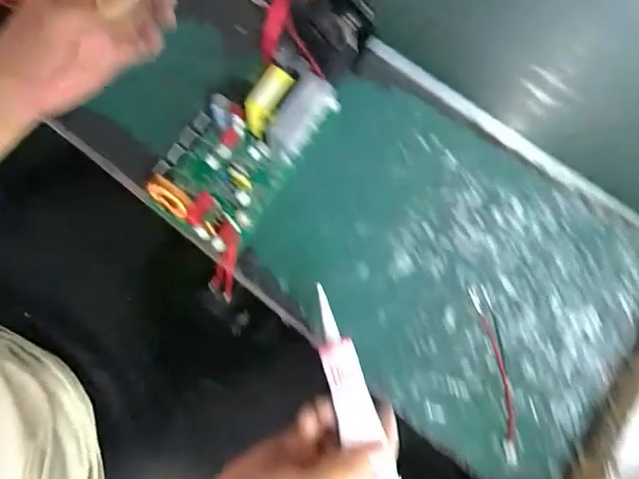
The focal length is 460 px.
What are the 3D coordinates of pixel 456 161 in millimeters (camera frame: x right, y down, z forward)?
(133, -76, 456)

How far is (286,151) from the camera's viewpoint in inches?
16.48

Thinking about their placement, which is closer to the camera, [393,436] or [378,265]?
[393,436]

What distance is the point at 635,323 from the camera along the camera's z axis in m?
0.423

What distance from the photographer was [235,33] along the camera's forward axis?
48.8 centimetres

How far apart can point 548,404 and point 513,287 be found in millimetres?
102

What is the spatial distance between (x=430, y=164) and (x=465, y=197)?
47mm

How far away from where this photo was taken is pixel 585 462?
38.8 centimetres

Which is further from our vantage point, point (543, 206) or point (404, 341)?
point (543, 206)

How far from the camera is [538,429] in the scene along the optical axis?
1.294ft

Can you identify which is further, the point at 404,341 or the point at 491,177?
the point at 491,177

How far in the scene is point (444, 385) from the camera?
1.304 feet

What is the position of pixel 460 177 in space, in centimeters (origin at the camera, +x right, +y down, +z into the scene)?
(13.5, -6.0, 45.2)

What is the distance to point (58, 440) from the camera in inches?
15.58

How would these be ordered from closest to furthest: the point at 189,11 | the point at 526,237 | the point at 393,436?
the point at 393,436 → the point at 526,237 → the point at 189,11

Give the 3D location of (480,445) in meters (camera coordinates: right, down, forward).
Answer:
(0.131, 0.169, 0.385)

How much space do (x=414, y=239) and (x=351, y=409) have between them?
0.181 metres

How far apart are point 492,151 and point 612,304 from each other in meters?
0.175

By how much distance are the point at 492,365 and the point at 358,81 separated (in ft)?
0.959

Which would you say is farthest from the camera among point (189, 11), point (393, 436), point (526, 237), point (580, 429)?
point (189, 11)

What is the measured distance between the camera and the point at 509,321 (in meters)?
0.418

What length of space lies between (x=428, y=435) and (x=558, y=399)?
117mm

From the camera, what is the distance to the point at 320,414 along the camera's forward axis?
1.021 feet
